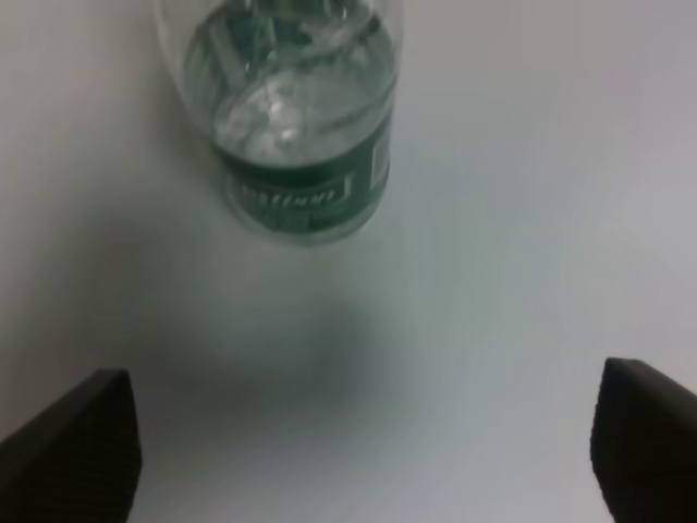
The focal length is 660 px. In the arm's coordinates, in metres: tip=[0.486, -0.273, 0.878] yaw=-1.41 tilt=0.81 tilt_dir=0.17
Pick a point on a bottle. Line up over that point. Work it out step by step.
Bottle: at (300, 121)
Going straight down, the gripper lands at: (350, 484)
Gap right in the picture ≈ -0.014 m
Gap up in the picture ≈ 0.075 m
Picture right, in the arm's axes = (cos(yaw), sin(yaw)) = (cos(-1.41), sin(-1.41)) = (0.160, -0.987)
Picture up, in the arm's axes = (-sin(yaw), cos(yaw)) = (0.987, 0.160)
Move = gap right × picture right + gap up × picture up = -0.014 × (0.160, -0.987) + 0.075 × (0.987, 0.160) = (0.072, 0.026) m
Goal = tip + move = (0.486, -0.273) + (0.072, 0.026) = (0.558, -0.247) m
Distance to move = √(0.072² + 0.026²) = 0.077 m
Lined up to begin with (within 0.02 m)? 0.077 ≥ 0.02, so no
